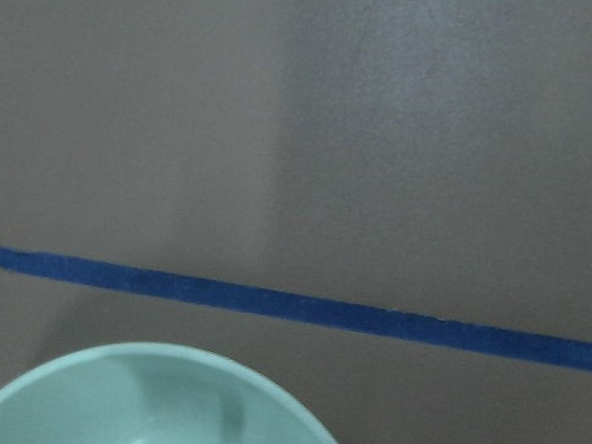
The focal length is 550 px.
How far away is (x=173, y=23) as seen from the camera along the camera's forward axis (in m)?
0.223

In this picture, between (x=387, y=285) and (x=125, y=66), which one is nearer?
(x=387, y=285)

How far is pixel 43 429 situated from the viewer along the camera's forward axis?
6.56 inches

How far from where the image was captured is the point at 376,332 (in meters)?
0.197

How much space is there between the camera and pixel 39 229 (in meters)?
0.217

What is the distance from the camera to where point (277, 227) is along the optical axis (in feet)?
0.678

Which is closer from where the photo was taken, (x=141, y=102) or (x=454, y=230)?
(x=454, y=230)

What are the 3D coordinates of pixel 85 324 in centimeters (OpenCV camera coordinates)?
(-7.9, 3.8, 20.9)

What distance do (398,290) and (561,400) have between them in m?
0.067

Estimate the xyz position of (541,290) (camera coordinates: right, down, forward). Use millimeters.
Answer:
(87, 24, 193)

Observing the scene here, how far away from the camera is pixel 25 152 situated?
0.729 feet

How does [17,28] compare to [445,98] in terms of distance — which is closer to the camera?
[445,98]

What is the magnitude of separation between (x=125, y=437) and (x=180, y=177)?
9.5cm

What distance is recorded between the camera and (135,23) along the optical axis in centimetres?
22.5

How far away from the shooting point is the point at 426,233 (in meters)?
0.200

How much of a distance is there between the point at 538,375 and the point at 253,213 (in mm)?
117

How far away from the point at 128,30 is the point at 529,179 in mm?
166

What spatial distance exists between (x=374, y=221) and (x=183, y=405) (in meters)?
0.092

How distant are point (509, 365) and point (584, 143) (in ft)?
0.279

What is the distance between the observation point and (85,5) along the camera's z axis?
9.01 inches

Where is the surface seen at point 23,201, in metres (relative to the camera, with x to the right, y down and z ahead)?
(-0.106, -0.008, 0.219)
